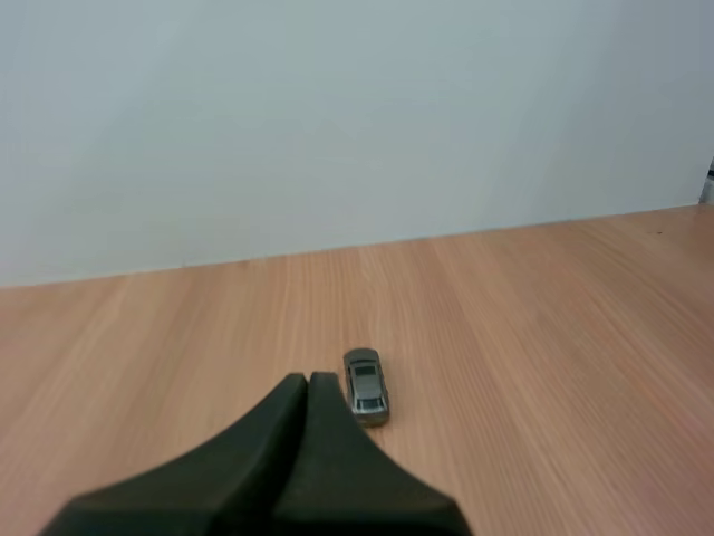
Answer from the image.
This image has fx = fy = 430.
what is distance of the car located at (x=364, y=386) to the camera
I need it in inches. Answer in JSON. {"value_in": 11.1}
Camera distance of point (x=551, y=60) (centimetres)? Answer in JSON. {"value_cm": 41.7}
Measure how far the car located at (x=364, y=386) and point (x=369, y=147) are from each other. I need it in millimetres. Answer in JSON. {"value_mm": 261}
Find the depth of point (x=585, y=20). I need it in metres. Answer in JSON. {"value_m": 0.401}
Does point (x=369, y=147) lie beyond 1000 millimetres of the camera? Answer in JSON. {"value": false}
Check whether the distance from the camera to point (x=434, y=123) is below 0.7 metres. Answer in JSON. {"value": true}
